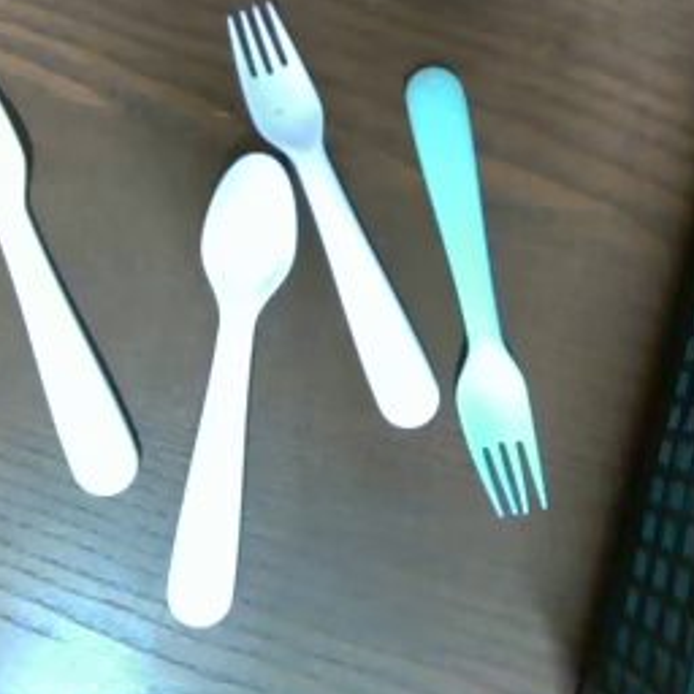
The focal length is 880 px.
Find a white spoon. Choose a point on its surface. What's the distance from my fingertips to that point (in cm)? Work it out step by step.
Where the fingertips would meet: pixel (266, 529), depth ≈ 9.5 cm
White spoon: pixel (250, 218), depth ≈ 31.1 cm
Ahead = object depth − fingertip depth = 31.1 − 9.5 = 21.6 cm
Right of the fingertips ≈ -0.8 cm
Down from the fingertips ≈ -3.4 cm
Distance = √(ahead² + right² + down²) = √(21.6² + (-0.8)² + (-3.4)²) = 21.9 cm
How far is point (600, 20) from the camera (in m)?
0.341
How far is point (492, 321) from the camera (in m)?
0.317
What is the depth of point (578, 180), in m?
0.330
